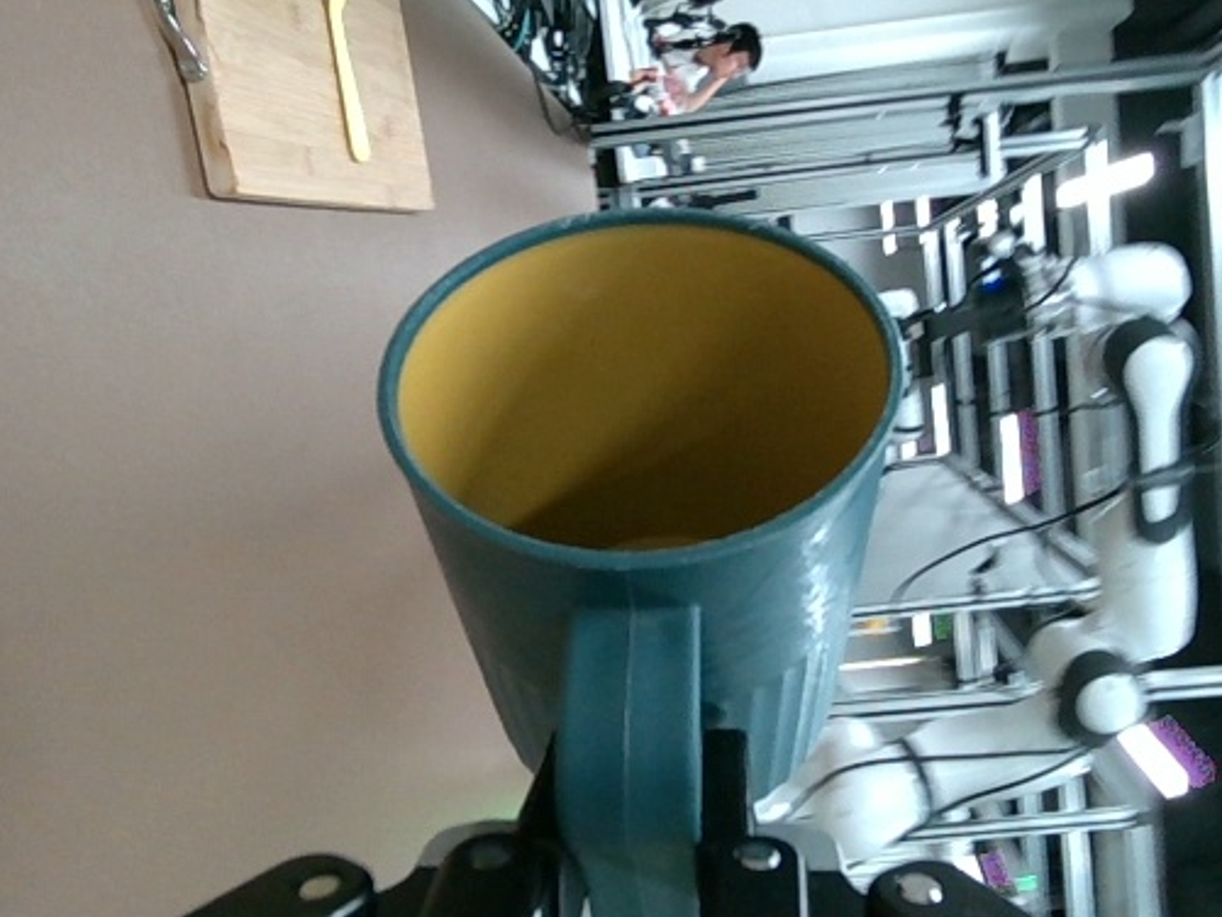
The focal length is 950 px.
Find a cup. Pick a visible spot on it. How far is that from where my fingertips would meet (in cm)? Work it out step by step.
Where the fingertips would meet: pixel (646, 780), depth ≈ 16.4 cm
Cup: pixel (635, 406), depth ≈ 19.7 cm
Ahead = object depth - fingertip depth = 19.7 - 16.4 = 3.3 cm
Right of the fingertips ≈ -0.4 cm
Down from the fingertips ≈ -6.6 cm
Distance = sqrt(ahead^2 + right^2 + down^2) = sqrt(3.3^2 + (-0.4)^2 + (-6.6)^2) = 7.4 cm
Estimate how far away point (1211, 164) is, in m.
1.698
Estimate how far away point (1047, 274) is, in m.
1.064
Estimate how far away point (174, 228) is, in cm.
48.4
